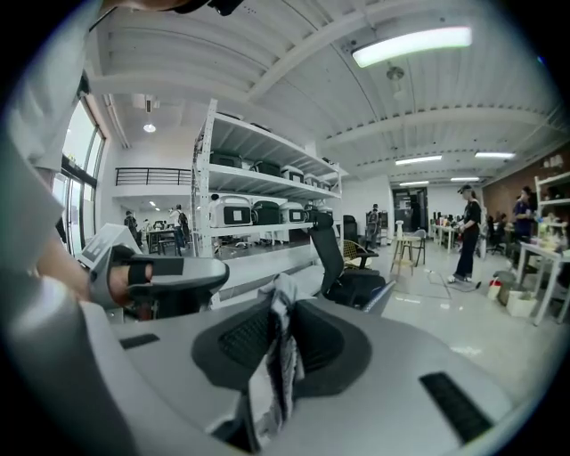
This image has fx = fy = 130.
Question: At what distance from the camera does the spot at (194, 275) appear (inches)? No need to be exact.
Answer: 5

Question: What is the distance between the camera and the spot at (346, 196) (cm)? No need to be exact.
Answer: 543

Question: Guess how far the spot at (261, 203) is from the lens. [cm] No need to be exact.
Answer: 128

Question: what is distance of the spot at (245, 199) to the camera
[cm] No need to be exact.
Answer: 116

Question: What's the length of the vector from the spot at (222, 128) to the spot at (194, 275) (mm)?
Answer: 1278

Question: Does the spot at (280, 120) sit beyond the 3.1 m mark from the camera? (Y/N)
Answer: N.

